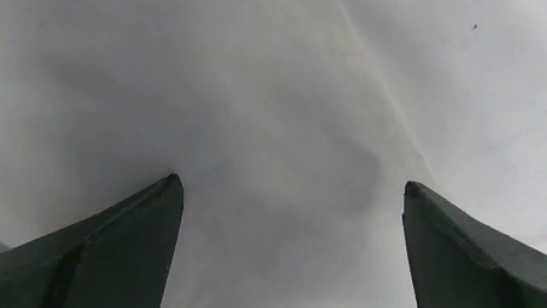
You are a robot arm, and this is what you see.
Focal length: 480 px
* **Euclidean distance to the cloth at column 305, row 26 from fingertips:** 5 centimeters.
